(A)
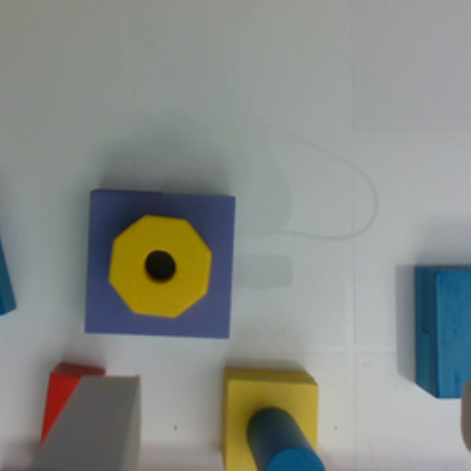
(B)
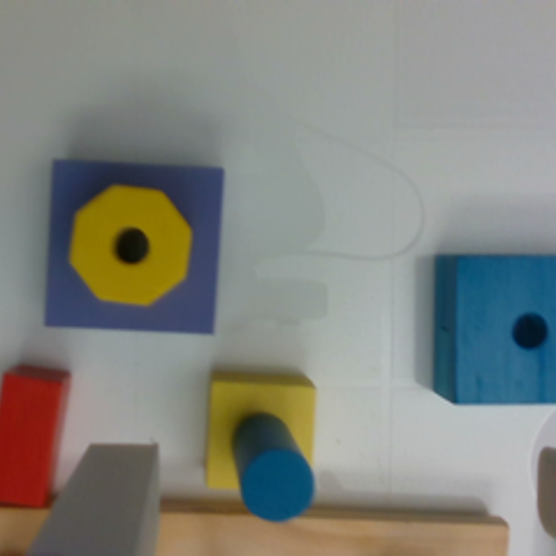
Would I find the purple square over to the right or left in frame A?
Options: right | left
left
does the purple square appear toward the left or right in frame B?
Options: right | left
left
